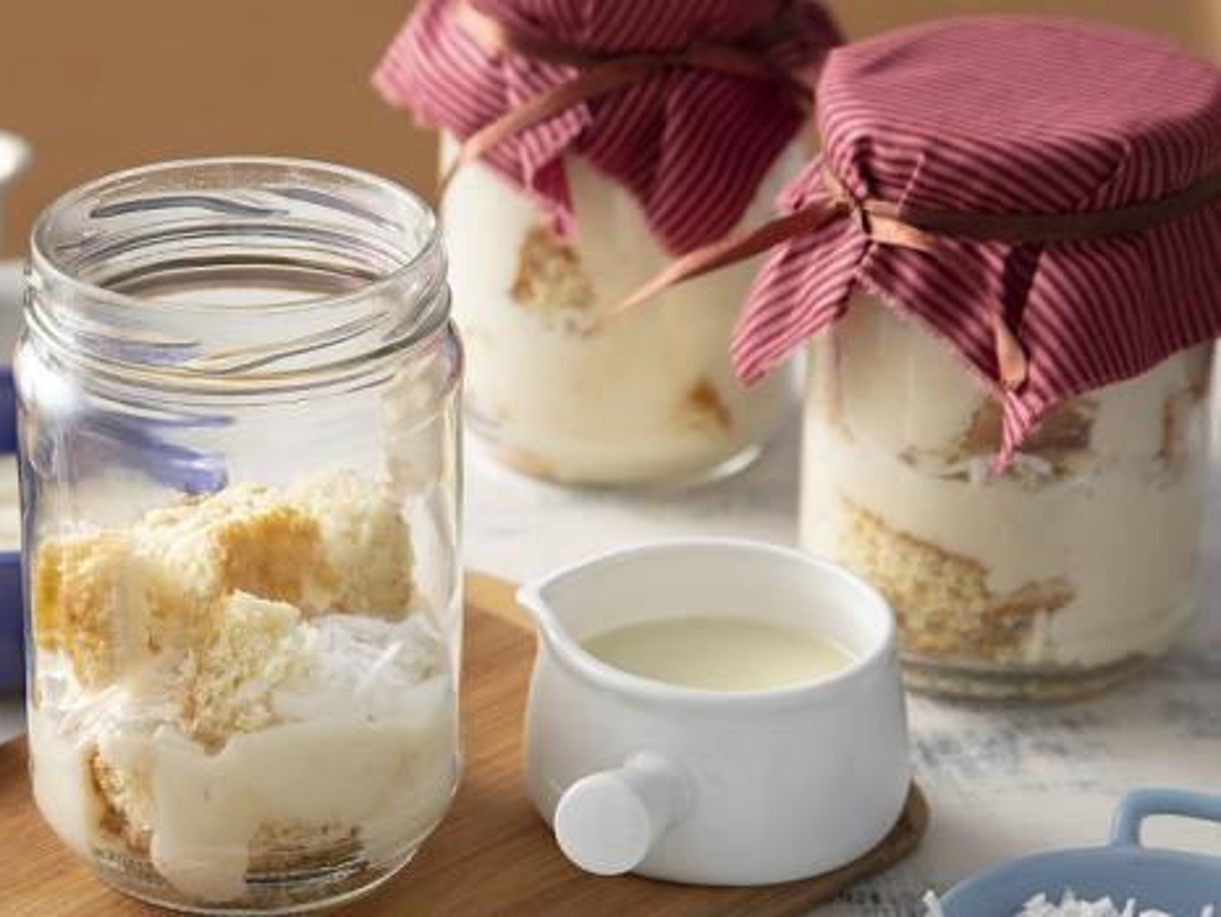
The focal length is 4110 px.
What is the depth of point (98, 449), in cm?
81.4
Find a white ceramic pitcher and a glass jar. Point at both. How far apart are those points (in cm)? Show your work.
White ceramic pitcher: at (713, 742), depth ≈ 81.5 cm
Glass jar: at (1015, 530), depth ≈ 88.1 cm
Offset in the image plane ≈ 8.2 cm
Depth offset = 88.1 - 81.5 = 6.6 cm
Straight-line distance = √(offset in the image plane² + depth offset²) = √(8.2² + 6.6²) = 10.5 cm
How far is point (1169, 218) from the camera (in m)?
0.85
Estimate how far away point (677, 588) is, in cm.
86.6
